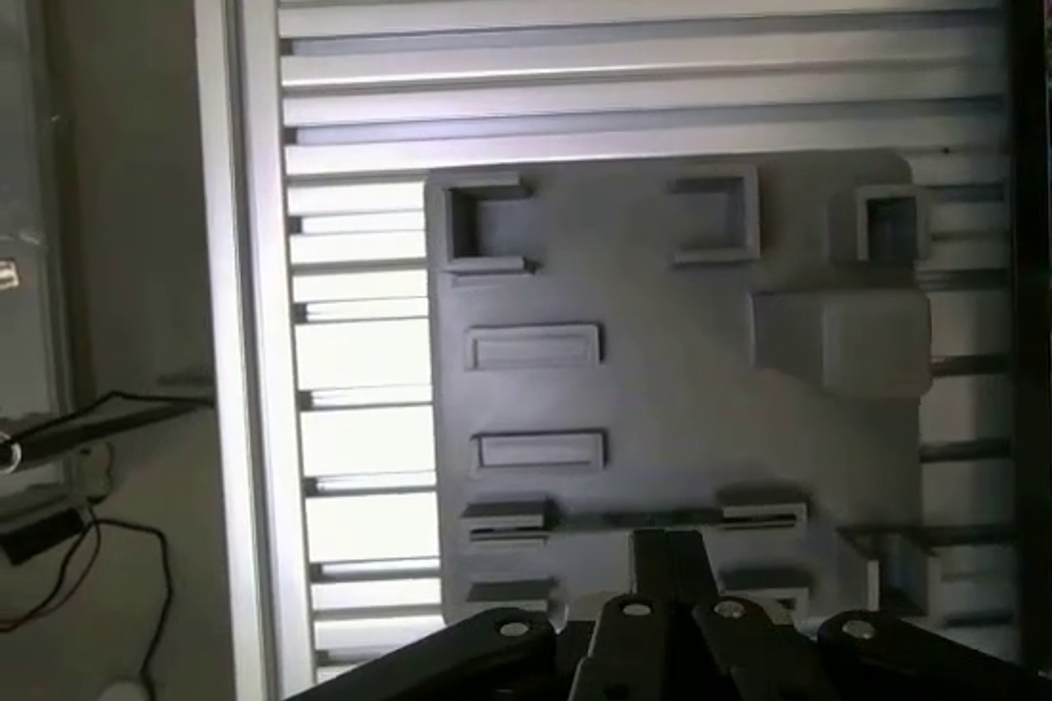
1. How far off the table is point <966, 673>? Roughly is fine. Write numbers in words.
Ten inches.
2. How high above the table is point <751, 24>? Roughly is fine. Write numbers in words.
Zero inches.
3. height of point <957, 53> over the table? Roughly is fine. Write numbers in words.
Zero inches.
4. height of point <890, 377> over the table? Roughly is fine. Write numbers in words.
Six inches.
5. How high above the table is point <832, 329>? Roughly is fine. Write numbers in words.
Six inches.
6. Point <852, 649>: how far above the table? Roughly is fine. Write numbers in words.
Ten inches.
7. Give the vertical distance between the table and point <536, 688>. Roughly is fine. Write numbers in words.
Ten inches.
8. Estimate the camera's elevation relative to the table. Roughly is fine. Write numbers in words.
Thirteen inches.
